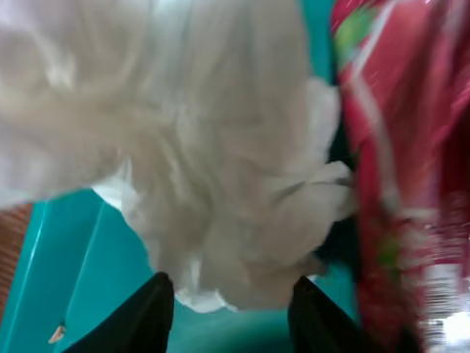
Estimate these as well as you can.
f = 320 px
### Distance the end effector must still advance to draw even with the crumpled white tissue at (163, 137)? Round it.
0.02 m

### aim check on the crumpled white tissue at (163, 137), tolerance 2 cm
no

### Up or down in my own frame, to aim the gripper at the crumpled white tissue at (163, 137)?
up

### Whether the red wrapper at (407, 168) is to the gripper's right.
yes

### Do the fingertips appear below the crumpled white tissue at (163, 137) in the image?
yes

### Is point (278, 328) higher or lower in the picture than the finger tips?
lower

